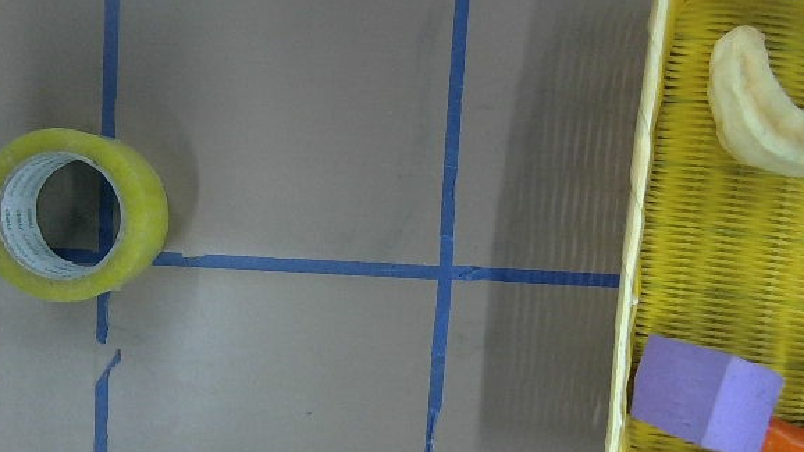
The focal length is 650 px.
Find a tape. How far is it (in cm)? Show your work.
Pixel: (17, 251)
Opposite edges: (70, 130), (70, 301)
Size in pixels = 301 - 130 = 171 px
Actual size: about 10.9 cm
Distance from the camera = focal length * actual size / size in pixels = 650 * 10.9 / 171 = 41.4 cm
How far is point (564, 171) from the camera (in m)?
0.462
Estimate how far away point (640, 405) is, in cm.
43.0
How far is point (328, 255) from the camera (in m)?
0.464
